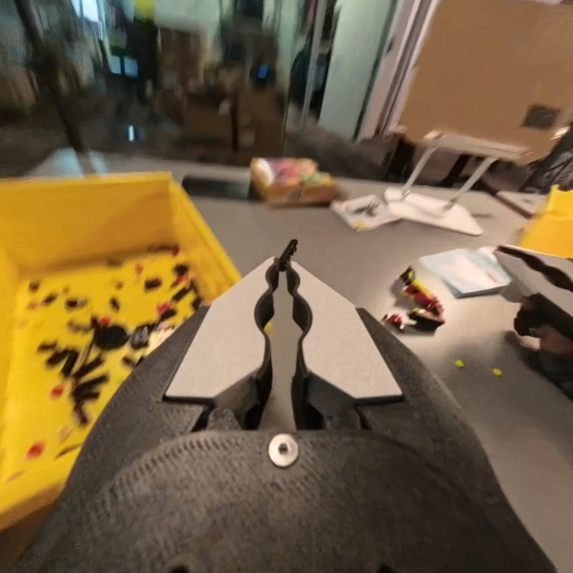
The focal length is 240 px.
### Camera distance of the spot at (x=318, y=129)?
About 411.3 cm

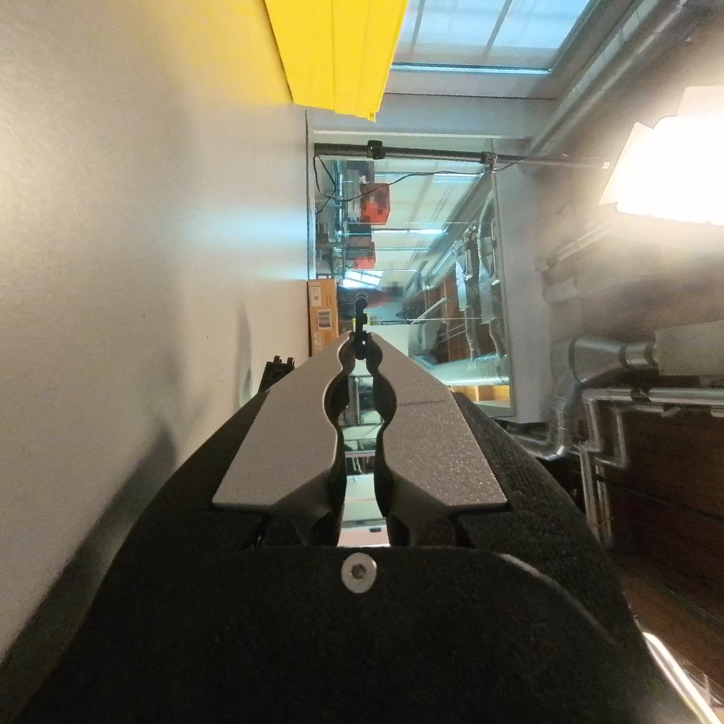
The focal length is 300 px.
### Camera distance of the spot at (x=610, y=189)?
About 81.1 cm

